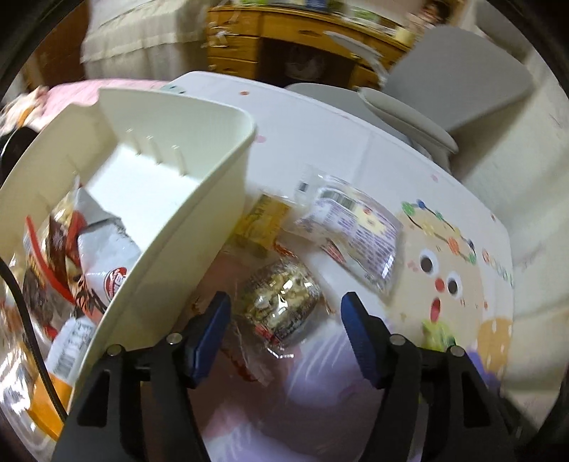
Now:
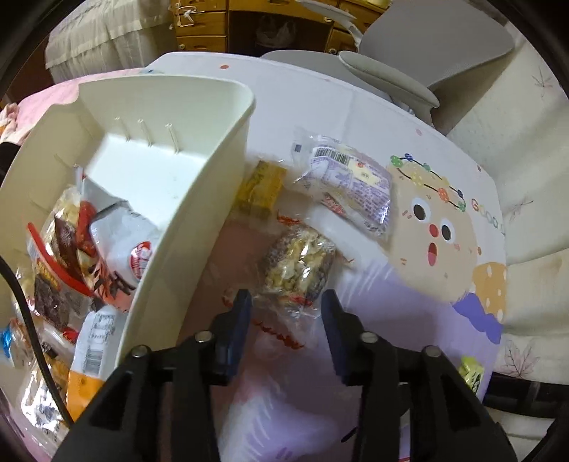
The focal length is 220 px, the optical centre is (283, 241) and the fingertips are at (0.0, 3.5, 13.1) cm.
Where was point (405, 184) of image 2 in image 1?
[415, 234]
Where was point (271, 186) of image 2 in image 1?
[271, 222]
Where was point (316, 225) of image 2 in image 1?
[313, 271]
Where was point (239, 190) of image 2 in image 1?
[237, 223]
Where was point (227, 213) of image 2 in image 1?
[220, 245]
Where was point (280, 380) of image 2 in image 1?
[257, 415]
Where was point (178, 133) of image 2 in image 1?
[183, 155]
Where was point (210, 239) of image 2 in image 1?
[198, 272]
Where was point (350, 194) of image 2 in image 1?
[351, 243]
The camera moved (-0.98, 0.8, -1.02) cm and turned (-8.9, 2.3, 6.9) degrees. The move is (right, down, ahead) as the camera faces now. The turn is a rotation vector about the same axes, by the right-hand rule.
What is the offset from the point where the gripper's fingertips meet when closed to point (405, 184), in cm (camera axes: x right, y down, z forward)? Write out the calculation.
In image 1: (415, 234)
Lens distortion: too large to triangulate
Depth by eye ≈ 20.7 cm
Right of the camera ≈ 13.3 cm
Down from the camera ≈ -6.1 cm
Offset = (right, down, depth) − fingertips = (13.3, -6.1, 20.7) − (0.0, 3.5, 13.1) = (13.3, -9.6, 7.6) cm
Between the fingers? no
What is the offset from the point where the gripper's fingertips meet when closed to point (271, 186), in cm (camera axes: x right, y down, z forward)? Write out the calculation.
In image 1: (271, 222)
Lens distortion: small
Corrected for the turn = (271, 222) rotated by (8.9, -2.3, -6.9) degrees = (257, 189)
Disparity in x = 257 − 271 = -14 px
Pixels from centre = 257 − 283 = -26 px
Depth = (focal length × move right − pixels from centre × move ahead) ÷ disparity = (220 × (-0.98) − (-26) × (-1.02)) ÷ (-14) = (-215.6 − 26.52) ÷ (-14) = -242.12 ÷ (-14) = 17.3 cm
Right of the camera = (x − centre x) × depth ÷ focal length = (271 − 283) × 17.3 ÷ 220 = -0.9 cm
Down from the camera = (y − centre y) × depth ÷ focal length = (186 − 241) × 17.3 ÷ 220 = -4.3 cm
Offset = (right, down, depth) − fingertips = (-0.9, -4.3, 17.3) − (0.0, 3.5, 13.1) = (-0.9, -7.8, 4.2) cm
Between the fingers? no
